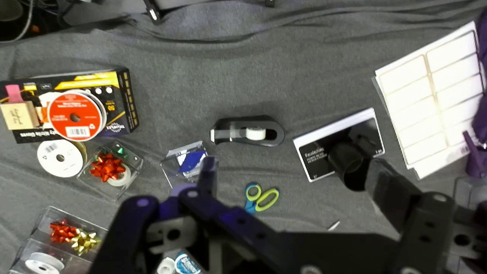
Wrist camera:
[request] Which is further into the scene, the flat pack @ (315, 163) or the box @ (115, 91)?
[reply] flat pack
[request] For a two-finger grasp, how wide is the red spool @ (76, 107)? (Unit: m) Leave out the unit.
[reply] 0.097
[request] What depth does the camera see the red spool @ (76, 107) at? (Unit: m) Leave out the unit.
[reply] 0.535
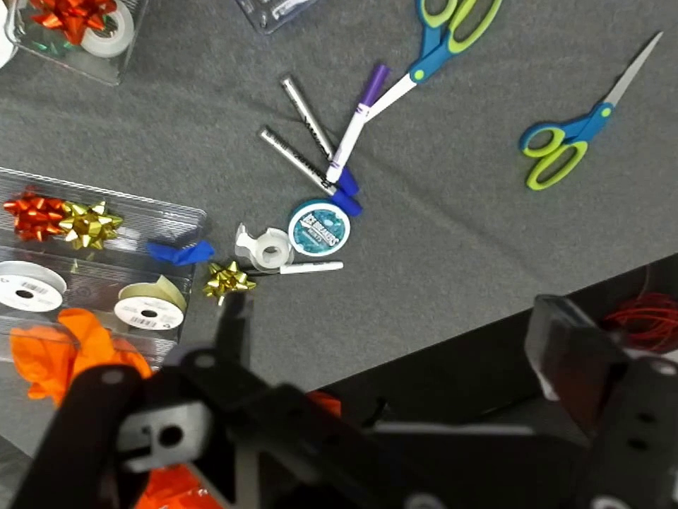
[request] For a two-finger grasp, how wide is the mint tin @ (319, 228)? (Unit: m) Leave out the unit.
[reply] 0.078
[request] What depth does the camera see the mint tin @ (319, 228) at? (Unit: m) Leave out the unit.
[reply] 0.651
